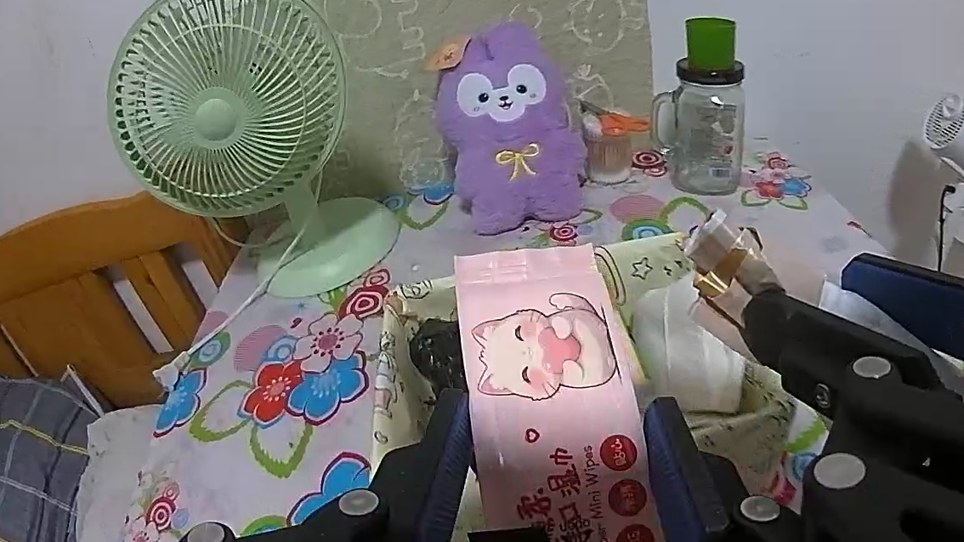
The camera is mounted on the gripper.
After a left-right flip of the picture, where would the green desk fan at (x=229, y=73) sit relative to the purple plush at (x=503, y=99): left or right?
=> right
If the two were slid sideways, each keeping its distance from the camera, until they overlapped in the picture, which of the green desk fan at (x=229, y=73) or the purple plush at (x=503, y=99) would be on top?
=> the green desk fan
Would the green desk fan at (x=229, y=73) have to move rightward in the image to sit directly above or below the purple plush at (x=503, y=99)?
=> yes
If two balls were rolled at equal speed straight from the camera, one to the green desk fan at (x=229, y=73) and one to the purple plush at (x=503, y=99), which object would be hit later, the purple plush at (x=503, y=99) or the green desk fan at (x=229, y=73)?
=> the purple plush
